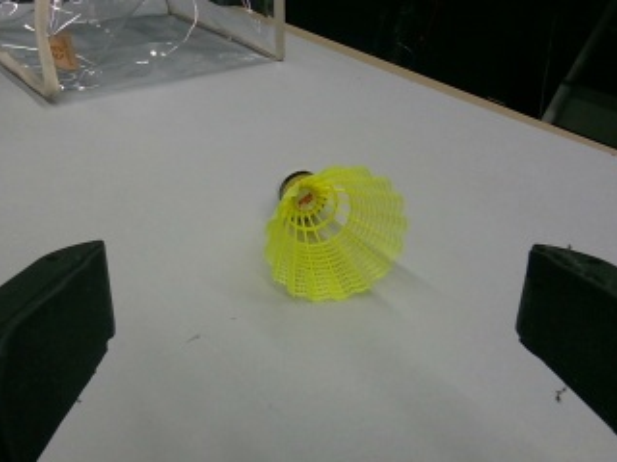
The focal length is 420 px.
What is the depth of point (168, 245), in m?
0.21
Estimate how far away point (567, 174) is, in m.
0.32
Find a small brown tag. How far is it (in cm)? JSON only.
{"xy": [62, 49], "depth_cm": 33.2}
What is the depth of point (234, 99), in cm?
36.4
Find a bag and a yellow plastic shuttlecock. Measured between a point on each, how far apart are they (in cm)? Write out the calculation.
Bag: at (116, 29), depth ≈ 45.7 cm
Yellow plastic shuttlecock: at (338, 226), depth ≈ 22.9 cm
Difference across the image ≈ 30.3 cm
Depth difference = 45.7 - 22.9 = 22.8 cm
Total distance = sqrt(difference across the image^2 + depth difference^2) = sqrt(30.3^2 + 22.8^2) = 37.9 cm
